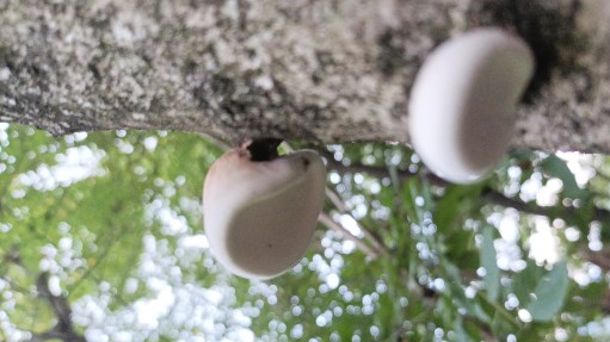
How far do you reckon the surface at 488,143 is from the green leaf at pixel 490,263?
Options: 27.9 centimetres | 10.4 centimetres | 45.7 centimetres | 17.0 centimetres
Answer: 27.9 centimetres
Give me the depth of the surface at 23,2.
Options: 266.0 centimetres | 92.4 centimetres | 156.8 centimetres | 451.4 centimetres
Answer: 92.4 centimetres
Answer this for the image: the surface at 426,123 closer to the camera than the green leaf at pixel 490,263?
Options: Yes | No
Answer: Yes
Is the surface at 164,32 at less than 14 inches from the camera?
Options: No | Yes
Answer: No
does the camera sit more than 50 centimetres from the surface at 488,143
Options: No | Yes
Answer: Yes
